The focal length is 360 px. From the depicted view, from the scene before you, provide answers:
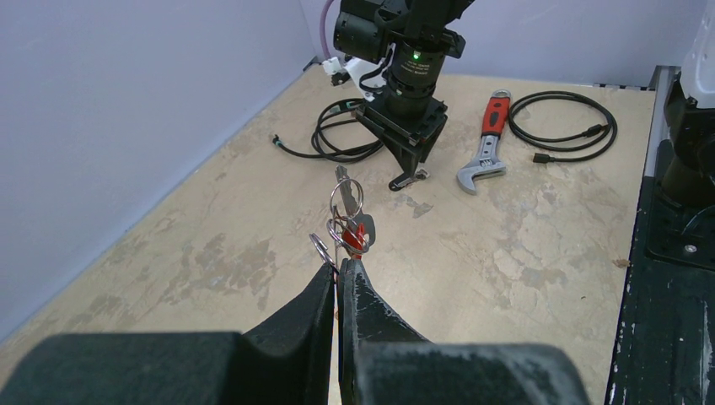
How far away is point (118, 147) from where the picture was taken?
0.612 metres

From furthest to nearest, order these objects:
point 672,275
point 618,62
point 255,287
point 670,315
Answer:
point 618,62 → point 255,287 → point 672,275 → point 670,315

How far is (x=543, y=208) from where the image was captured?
1.530 ft

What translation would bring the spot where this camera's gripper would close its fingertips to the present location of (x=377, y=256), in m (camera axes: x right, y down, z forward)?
(0.027, 0.043, 0.326)

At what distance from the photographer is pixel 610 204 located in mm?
449

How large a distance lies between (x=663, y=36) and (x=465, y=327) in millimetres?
568

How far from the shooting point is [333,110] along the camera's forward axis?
73.4 cm

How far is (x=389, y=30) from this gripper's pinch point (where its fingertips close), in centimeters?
30.0

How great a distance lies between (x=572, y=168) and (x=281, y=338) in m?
0.534

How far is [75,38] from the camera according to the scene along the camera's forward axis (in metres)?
0.527

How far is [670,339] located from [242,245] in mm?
514

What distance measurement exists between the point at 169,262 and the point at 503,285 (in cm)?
47.8

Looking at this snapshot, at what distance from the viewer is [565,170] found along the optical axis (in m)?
0.502

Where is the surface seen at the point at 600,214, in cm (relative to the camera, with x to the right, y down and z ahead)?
(29.3, 1.1, 44.3)

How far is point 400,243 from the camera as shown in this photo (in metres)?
0.480

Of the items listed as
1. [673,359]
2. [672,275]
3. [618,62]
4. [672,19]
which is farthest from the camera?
[618,62]

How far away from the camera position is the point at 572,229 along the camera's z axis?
0.437 metres

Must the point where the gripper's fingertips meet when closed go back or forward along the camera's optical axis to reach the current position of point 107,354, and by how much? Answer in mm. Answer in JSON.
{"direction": "back", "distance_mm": 116}

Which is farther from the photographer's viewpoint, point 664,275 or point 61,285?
point 61,285

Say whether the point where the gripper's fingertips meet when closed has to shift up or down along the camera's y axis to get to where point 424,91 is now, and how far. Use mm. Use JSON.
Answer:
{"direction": "up", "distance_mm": 155}

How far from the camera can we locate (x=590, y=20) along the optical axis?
1.960 feet

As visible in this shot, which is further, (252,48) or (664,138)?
(252,48)

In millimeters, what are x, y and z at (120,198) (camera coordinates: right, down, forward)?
(-428, -12, 635)

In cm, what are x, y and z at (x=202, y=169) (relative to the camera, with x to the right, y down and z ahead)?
(-31.2, -7.1, 70.2)

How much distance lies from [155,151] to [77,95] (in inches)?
5.78

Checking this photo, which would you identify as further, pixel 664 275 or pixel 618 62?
pixel 618 62

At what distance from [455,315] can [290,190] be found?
334mm
